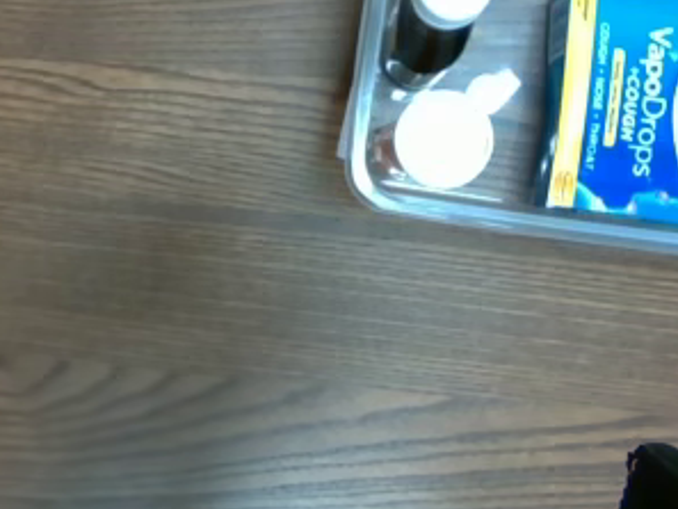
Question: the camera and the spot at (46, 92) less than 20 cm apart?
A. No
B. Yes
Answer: A. No

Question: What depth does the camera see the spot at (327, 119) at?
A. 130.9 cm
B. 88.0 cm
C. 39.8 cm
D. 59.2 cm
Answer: C. 39.8 cm

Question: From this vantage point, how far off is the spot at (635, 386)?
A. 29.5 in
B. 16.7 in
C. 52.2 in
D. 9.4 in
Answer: B. 16.7 in

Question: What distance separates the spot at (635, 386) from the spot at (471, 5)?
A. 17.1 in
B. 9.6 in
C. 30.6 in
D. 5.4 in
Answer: B. 9.6 in

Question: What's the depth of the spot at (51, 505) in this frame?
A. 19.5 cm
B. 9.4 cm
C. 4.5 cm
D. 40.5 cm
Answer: D. 40.5 cm

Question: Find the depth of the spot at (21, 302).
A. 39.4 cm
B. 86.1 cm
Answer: A. 39.4 cm

